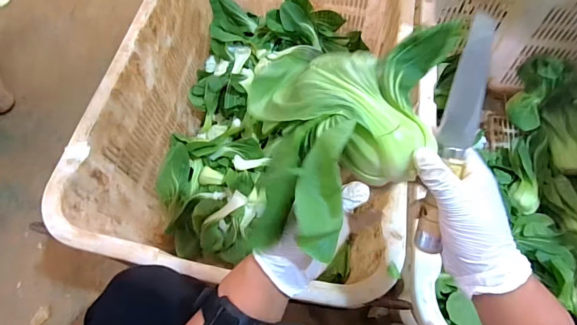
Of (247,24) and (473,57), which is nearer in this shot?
(473,57)

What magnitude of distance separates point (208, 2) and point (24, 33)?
603 mm

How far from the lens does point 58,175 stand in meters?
0.497

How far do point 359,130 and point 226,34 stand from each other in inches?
26.78

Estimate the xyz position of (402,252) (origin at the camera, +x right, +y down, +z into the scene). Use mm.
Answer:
(133, 104, 451)

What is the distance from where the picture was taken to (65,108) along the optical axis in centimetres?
98.3

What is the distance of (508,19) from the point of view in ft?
2.432

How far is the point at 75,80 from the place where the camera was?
101.1 cm

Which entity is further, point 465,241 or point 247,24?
point 247,24

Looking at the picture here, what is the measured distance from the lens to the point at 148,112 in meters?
0.675

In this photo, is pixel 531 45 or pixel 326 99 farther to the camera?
pixel 531 45

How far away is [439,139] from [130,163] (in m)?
0.527

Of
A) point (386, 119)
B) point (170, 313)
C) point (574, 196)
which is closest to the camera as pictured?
point (386, 119)

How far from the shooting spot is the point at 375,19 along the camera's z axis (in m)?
0.833

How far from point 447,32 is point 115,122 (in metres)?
0.494

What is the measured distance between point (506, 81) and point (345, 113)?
79.3 centimetres

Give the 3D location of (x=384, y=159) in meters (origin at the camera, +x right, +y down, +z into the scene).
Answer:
(0.075, -0.003, 0.294)

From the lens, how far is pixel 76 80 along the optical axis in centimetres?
101.3

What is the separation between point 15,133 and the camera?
930 mm

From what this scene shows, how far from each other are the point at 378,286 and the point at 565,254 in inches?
19.13

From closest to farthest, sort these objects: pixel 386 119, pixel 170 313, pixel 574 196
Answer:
pixel 386 119 < pixel 170 313 < pixel 574 196

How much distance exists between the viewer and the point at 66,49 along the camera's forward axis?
102.4cm

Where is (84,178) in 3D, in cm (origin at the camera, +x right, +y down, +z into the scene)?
(-29.0, 2.1, 52.6)
